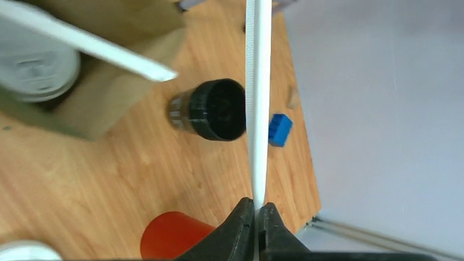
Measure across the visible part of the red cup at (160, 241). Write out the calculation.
Physical size: about 10.4 cm
Opposite edges: (141, 255), (193, 218)
Size in pixels = sqrt((193 - 141)^2 + (255 - 218)^2) = 64 px
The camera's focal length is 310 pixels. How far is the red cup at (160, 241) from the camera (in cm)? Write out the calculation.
Depth = focal length * physical size / size in pixels = 310 * 10.4 / 64 = 50.4 cm
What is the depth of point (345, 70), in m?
0.648
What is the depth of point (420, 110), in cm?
58.2
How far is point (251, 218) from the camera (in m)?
0.118
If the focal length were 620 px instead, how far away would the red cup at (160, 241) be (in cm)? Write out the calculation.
Depth = focal length * physical size / size in pixels = 620 * 10.4 / 64 = 100.8 cm
